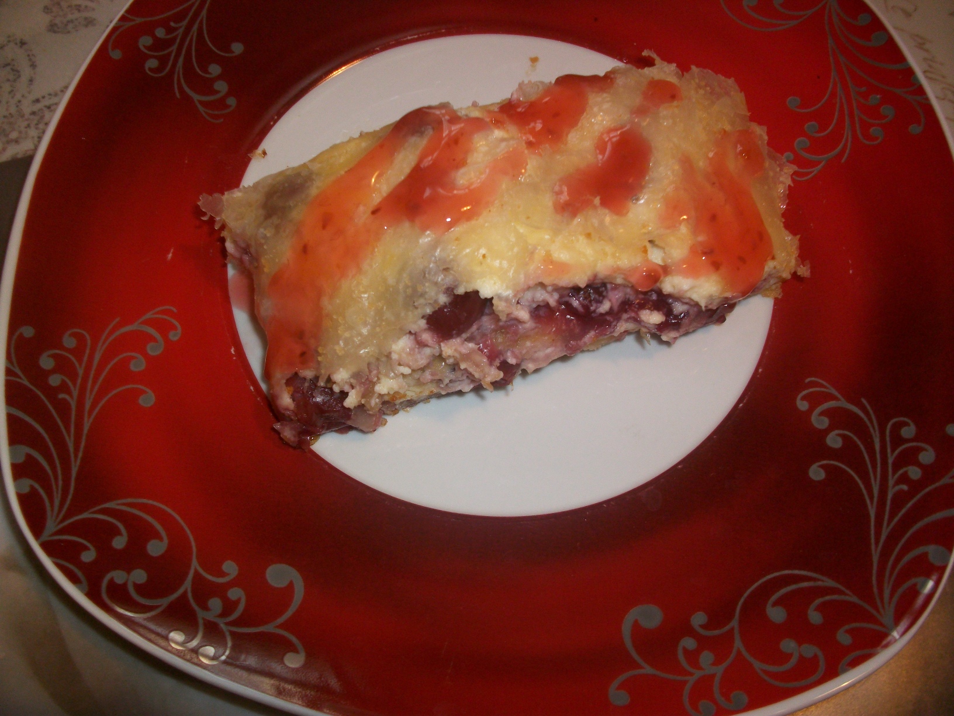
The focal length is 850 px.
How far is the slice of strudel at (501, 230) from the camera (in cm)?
22.3
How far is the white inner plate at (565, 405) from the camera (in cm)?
24.6
